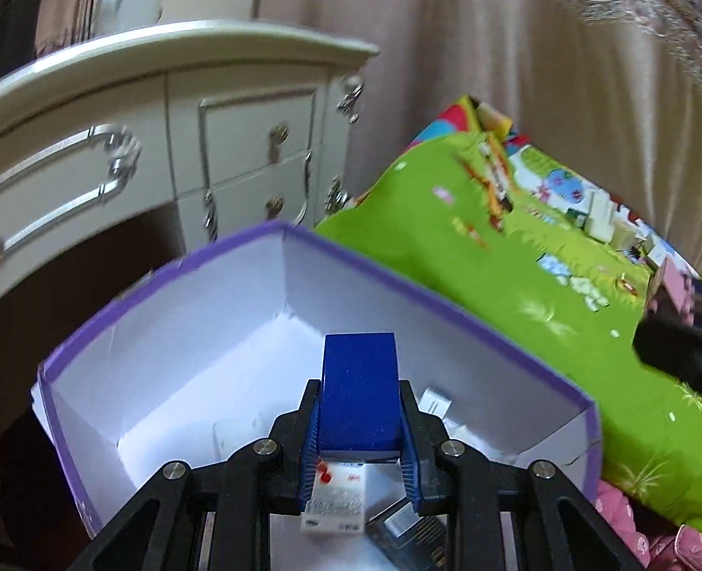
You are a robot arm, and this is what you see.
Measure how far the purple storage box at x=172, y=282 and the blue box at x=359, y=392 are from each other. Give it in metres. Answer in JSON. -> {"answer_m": 0.179}
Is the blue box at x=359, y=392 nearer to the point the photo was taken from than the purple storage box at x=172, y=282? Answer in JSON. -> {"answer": true}
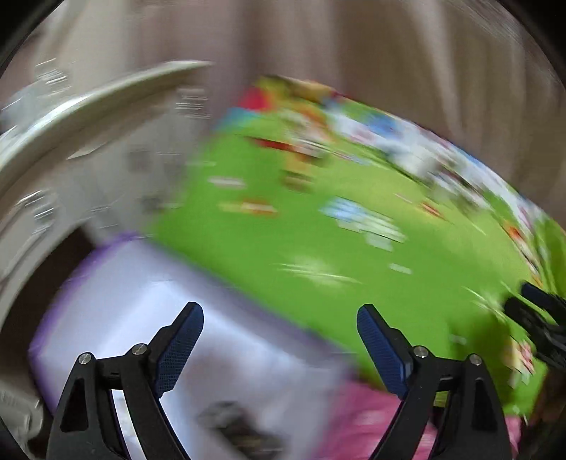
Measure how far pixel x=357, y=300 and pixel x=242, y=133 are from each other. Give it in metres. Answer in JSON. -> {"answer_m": 0.260}
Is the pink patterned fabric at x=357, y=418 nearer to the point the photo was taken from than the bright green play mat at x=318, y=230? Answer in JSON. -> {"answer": true}
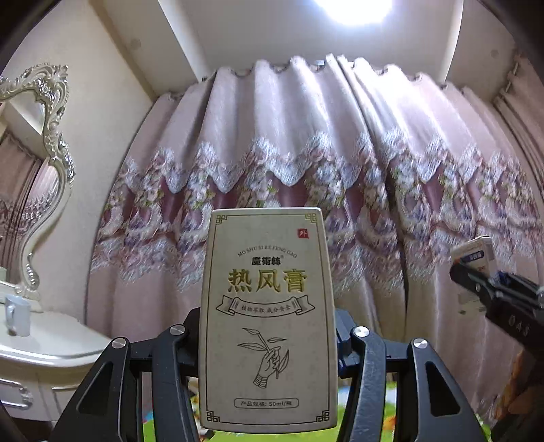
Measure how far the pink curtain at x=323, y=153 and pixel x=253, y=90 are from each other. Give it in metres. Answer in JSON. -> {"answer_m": 0.580}
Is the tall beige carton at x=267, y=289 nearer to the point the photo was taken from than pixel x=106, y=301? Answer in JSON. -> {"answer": true}
